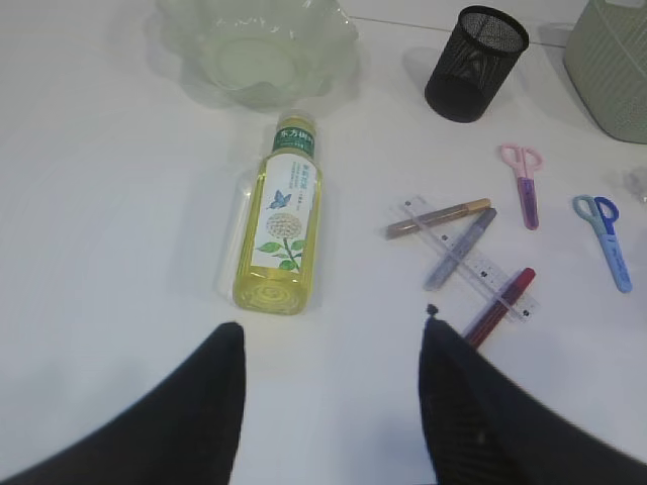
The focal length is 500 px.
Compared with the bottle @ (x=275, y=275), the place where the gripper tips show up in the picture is lower.
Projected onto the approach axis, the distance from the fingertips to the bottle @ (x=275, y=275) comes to 23 cm.
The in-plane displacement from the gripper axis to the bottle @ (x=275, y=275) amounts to 4 cm to the left and 9 cm down.
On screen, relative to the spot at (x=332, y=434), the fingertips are higher.
